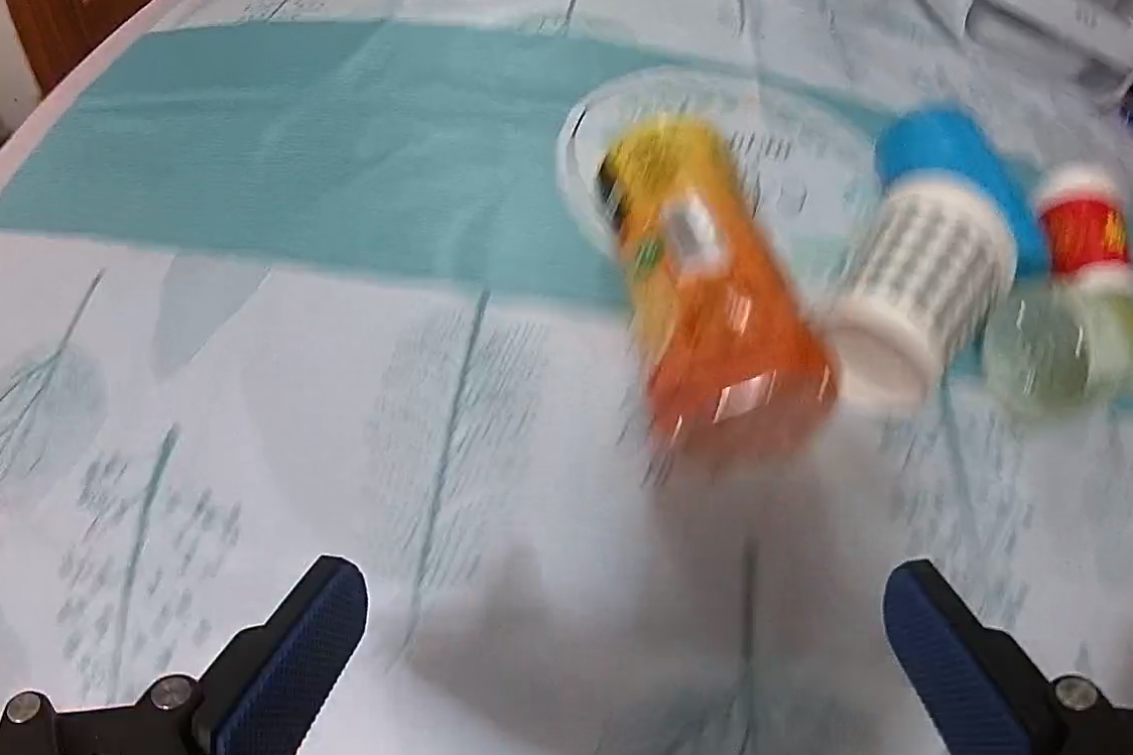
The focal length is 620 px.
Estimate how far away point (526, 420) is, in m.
0.235
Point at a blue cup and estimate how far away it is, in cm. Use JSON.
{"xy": [957, 165], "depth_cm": 28.6}
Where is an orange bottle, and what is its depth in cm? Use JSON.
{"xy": [715, 291], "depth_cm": 20.7}
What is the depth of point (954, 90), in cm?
46.7
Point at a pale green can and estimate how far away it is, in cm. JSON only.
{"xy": [1073, 357], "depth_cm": 22.3}
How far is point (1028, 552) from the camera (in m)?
0.235
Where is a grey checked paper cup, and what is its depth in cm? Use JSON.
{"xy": [921, 286], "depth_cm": 23.0}
